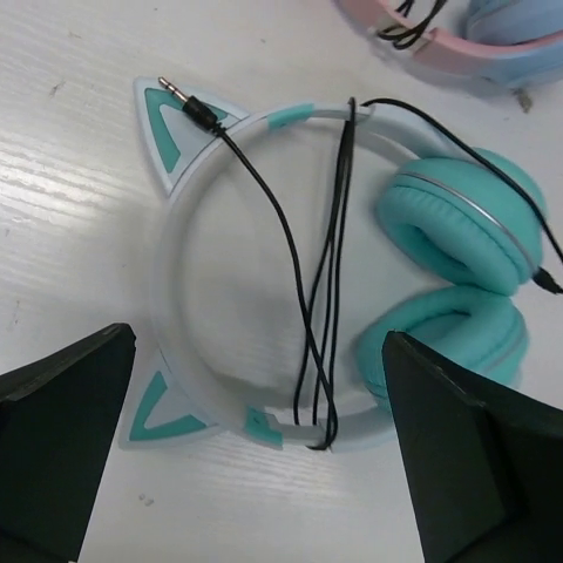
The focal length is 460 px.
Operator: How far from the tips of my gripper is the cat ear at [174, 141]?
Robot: It's 4.5 inches.
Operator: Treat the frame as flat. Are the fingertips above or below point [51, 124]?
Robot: In the frame, the fingertips are below point [51, 124].
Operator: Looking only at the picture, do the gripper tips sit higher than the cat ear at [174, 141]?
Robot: No.
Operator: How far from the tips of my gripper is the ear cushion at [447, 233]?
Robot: It's 4.7 inches.
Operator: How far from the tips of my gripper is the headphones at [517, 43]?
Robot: It's 8.4 inches.
